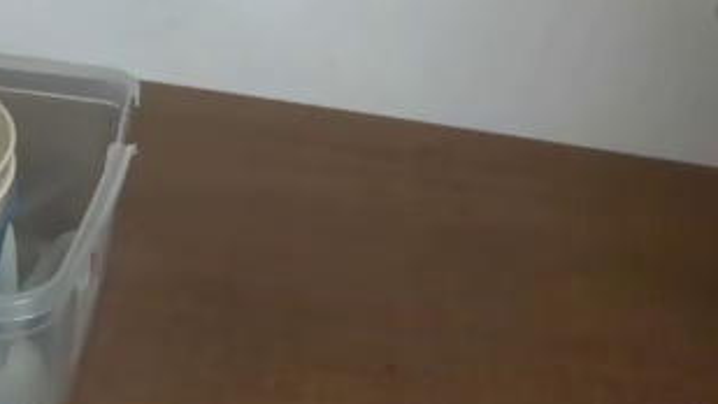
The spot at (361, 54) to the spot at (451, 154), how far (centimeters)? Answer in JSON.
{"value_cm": 10.8}
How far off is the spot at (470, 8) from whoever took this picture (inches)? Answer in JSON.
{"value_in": 23.4}
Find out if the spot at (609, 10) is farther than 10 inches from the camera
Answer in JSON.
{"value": true}
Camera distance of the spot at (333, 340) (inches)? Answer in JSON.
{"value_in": 14.8}
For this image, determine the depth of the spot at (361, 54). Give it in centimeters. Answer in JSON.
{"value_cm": 60.9}
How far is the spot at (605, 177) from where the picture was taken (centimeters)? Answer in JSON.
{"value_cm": 61.3}
